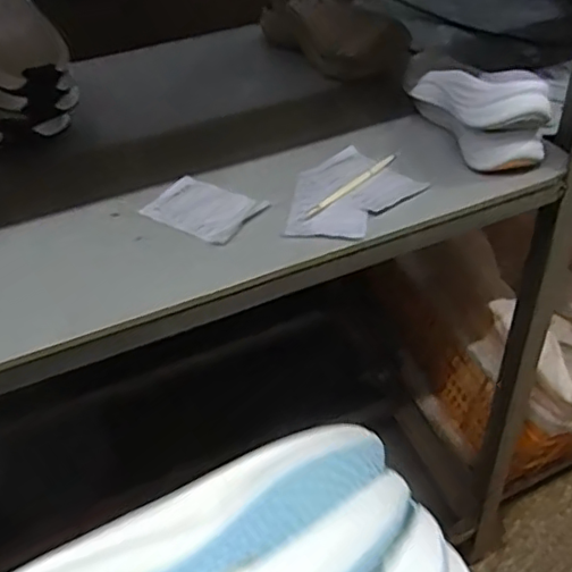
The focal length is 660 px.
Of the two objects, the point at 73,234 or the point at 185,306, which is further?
the point at 73,234

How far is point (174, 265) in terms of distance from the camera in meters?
0.678

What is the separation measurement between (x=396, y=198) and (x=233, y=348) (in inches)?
34.55

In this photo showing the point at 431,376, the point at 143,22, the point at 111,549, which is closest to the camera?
the point at 111,549

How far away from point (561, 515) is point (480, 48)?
1.030 m

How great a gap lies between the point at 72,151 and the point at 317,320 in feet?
2.540

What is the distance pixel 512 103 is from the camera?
66.5 cm

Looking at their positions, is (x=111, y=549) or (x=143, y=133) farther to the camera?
(x=143, y=133)

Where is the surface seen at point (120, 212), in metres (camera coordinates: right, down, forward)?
(-0.183, -0.081, 0.738)

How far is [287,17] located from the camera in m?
1.078

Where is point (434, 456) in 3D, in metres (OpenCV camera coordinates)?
(0.323, 0.372, 1.438)

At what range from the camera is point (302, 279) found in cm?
67.7

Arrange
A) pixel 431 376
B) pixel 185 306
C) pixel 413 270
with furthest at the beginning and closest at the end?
pixel 431 376
pixel 413 270
pixel 185 306

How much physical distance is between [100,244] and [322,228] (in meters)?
0.235

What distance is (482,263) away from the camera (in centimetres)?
125.9

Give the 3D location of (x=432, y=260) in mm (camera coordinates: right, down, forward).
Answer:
(293, -51, 1314)

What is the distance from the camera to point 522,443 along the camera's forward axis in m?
1.239

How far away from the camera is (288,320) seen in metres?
1.512

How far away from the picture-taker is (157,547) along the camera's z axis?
0.294 metres

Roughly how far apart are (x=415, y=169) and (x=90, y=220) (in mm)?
373

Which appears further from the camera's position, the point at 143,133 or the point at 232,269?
the point at 143,133

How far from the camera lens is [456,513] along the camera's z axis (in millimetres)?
1350

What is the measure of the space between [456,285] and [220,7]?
49.04 inches
